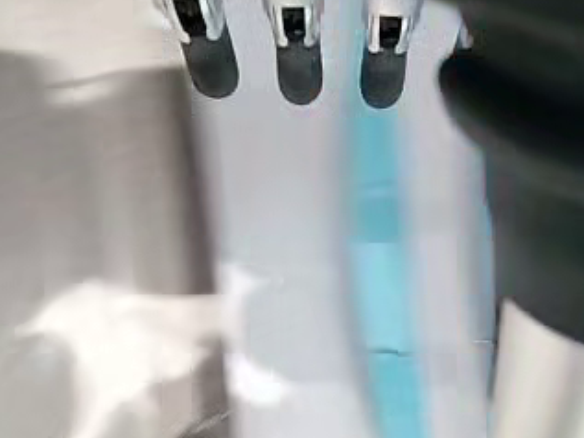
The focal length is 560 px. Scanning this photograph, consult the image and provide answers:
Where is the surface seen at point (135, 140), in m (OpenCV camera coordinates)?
(-0.197, -0.099, 0.743)

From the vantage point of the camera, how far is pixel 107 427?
28.16 inches

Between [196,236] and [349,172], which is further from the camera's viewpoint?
[196,236]

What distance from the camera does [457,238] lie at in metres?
0.36

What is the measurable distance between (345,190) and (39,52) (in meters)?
0.43

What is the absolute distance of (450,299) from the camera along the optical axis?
0.37m

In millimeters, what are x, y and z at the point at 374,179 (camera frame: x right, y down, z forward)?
(65, -31, 436)

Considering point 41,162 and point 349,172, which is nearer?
point 349,172

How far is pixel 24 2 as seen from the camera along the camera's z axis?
2.232 ft

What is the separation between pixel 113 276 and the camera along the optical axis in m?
0.72

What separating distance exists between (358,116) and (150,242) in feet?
1.29

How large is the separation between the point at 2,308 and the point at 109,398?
0.17 meters

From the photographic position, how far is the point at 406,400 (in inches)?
16.33

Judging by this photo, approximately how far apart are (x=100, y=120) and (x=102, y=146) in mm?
31

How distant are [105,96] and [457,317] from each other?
0.54 m

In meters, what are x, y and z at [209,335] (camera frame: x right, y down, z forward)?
(-0.113, 0.162, 0.778)

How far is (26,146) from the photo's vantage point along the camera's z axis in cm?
68.4

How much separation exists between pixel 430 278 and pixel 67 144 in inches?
19.77

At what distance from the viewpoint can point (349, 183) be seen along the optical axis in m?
0.47

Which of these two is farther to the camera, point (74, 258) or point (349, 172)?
point (74, 258)

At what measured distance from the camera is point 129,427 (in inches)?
28.61
